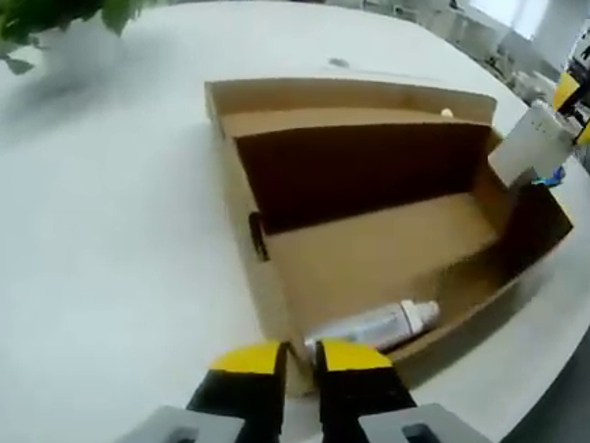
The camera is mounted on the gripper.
[request] whether the spot at pixel (371,220) is farther from the viewer than the spot at pixel (329,104)
[reply] no
[request] Roughly how much farther back than the spot at pixel (68,210) is the spot at pixel (90,134)? Report lengths in cm.
[reply] 6.6
[request] Give me the range from the camera to the spot at pixel (300,136). Report lengths in cm.
[reply] 19.8
[request] Tell me how far into the scene the spot at pixel (364,169) sits, measured from the camera. Report lengths in cm.
[reply] 24.4
[request] Give me the depth of the spot at pixel (492,172). Report lengths in cm.
[reply] 27.7
[request] How far do you reckon the spot at pixel (371,220) is from the spot at pixel (90,134)? Report lengths in cm.
[reply] 35.2
